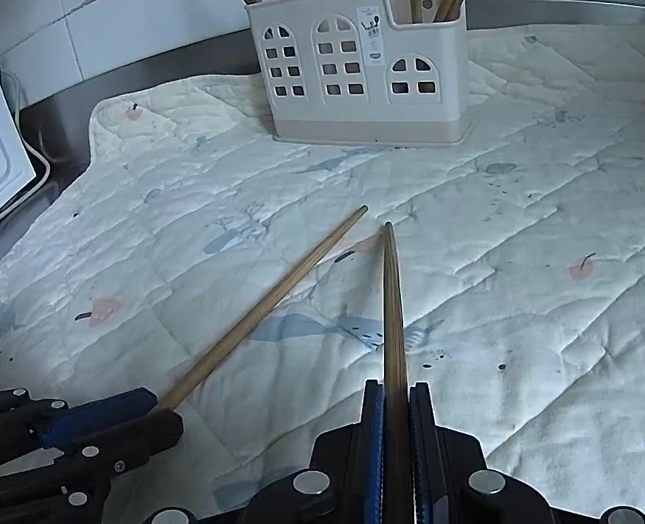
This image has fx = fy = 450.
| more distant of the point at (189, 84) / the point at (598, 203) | The point at (189, 84). |
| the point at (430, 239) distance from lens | 10.2in. |
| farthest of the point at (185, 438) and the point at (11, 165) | The point at (11, 165). |
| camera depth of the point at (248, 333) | 9.0in. |
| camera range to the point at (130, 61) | 21.2in. |
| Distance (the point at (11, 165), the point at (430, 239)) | 24.3in. |
